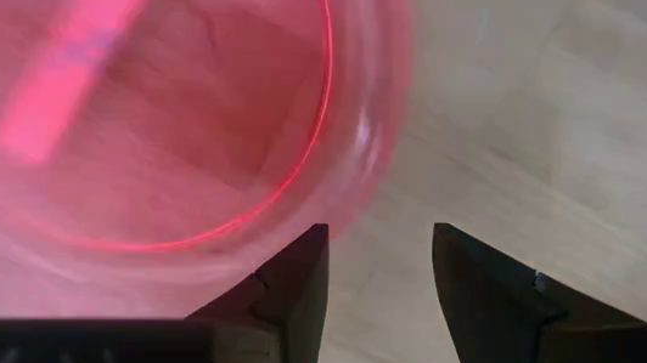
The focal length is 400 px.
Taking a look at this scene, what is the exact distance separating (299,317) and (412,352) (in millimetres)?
78

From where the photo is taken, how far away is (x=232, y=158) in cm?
11.5

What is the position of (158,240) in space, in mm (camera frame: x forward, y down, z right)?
(126, 19, -52)

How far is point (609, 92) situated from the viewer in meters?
0.100

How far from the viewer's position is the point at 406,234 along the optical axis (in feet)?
0.387

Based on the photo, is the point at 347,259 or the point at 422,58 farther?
the point at 347,259

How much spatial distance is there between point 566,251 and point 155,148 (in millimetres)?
126

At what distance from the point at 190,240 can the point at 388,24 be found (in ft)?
0.286

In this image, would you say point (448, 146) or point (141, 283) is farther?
point (141, 283)

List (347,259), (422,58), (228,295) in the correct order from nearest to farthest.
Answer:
1. (228,295)
2. (422,58)
3. (347,259)

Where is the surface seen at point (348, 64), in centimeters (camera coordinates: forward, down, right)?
(10.4, -3.1, 0.7)

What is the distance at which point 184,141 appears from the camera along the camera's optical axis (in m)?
0.115

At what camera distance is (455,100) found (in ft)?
0.344

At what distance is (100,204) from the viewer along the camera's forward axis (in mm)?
125

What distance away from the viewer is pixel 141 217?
124 mm

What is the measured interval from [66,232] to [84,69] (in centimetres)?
5.3

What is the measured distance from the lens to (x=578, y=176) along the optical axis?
4.23 inches

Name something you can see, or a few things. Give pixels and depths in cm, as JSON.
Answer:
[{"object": "small translucent pink plate", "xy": [158, 108], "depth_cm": 11.3}]
